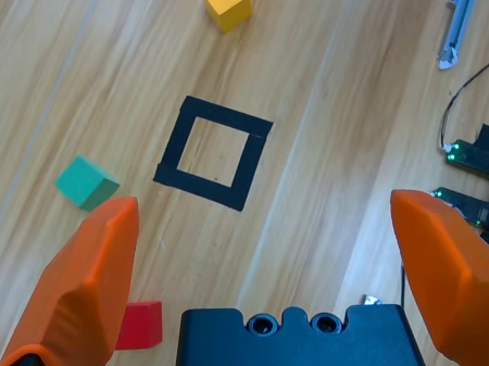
Query: What is the distance between the camera and the black tape square? Round it.
Result: 46 centimeters
Query: What is the distance between the camera and the yellow cube at (226, 0)? Round it.
Result: 45 centimeters
Query: What is the distance between the camera and the teal-green cube at (86, 183)? Round it.
Result: 43 centimeters
Query: For a two-finger grasp, how wide is the black tape square? Round it.
Result: 10 centimeters
